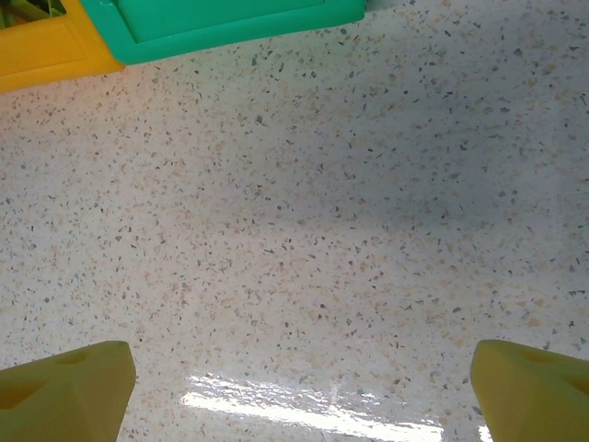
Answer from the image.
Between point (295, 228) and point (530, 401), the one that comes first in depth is point (530, 401).
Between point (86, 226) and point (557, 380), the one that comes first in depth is point (557, 380).
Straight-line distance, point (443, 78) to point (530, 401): 0.136 meters.
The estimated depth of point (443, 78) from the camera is 0.161 meters.
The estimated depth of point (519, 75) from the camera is 0.152 meters.
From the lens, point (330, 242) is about 0.175 meters away.
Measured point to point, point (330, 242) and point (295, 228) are 0.019 meters apart.
